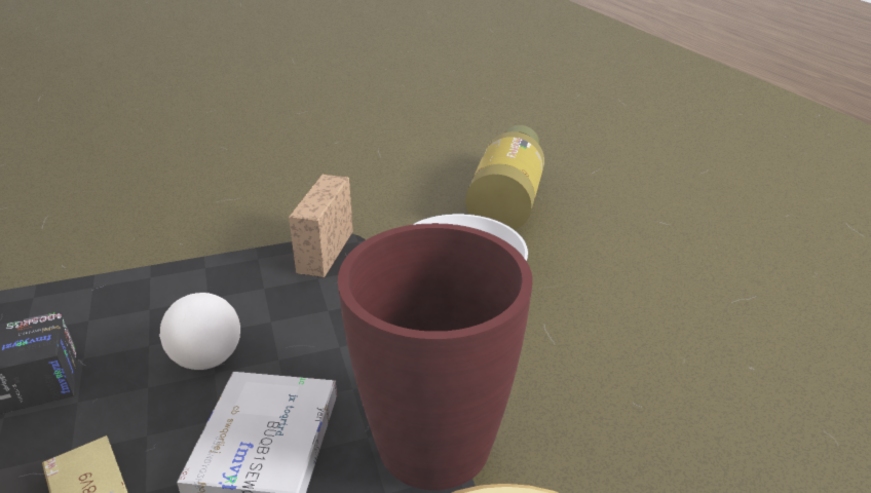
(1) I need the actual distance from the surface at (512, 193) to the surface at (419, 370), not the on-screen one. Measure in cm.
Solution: 23.6
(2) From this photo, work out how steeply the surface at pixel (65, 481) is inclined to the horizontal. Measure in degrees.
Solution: 0
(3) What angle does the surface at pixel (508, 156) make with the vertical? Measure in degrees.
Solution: 87
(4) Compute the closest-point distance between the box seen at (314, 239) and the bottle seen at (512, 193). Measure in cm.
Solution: 7.8
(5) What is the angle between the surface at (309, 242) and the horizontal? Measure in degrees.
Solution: 90
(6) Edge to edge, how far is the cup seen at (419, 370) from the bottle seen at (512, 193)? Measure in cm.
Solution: 15.8
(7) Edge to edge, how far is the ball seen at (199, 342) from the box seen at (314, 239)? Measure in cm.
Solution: 6.5
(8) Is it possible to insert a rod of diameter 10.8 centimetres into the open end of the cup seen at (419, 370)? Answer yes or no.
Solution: No
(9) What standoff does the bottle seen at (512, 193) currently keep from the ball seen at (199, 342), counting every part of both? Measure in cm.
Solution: 17.8
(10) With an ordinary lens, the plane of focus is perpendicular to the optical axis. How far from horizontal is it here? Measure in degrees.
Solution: 56
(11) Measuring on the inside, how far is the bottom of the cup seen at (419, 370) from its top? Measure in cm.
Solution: 9.5
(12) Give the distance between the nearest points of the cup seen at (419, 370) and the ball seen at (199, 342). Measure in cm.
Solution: 8.4
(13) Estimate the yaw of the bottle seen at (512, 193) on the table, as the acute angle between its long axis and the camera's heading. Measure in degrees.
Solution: 14
